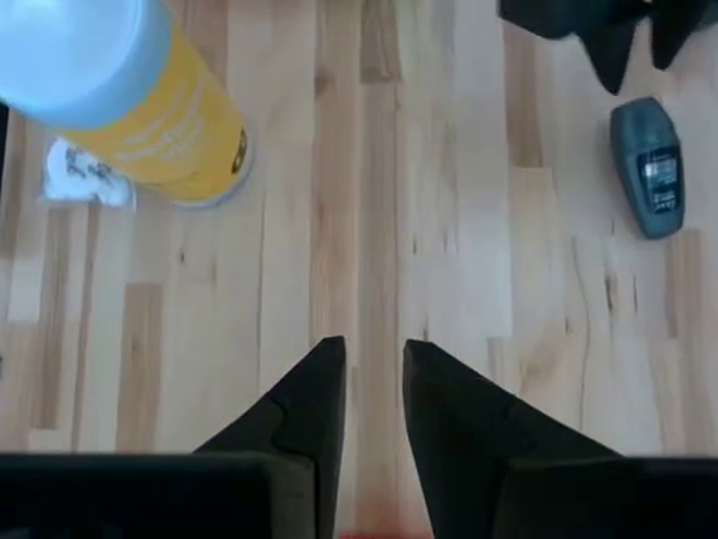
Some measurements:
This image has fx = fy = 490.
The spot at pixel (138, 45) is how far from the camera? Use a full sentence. In this image, the depth of the spot at pixel (138, 45) is roughly 0.248 meters.
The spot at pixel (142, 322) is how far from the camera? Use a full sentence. In this image, the depth of the spot at pixel (142, 322) is roughly 0.441 meters.
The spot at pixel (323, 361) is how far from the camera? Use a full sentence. In this image, the depth of the spot at pixel (323, 361) is roughly 0.089 meters.
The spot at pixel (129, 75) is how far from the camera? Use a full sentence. In this image, the depth of the spot at pixel (129, 75) is roughly 0.252 meters.
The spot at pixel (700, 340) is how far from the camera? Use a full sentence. In this image, the depth of the spot at pixel (700, 340) is roughly 0.413 meters.
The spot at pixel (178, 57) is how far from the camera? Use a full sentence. In this image, the depth of the spot at pixel (178, 57) is roughly 0.284 meters.
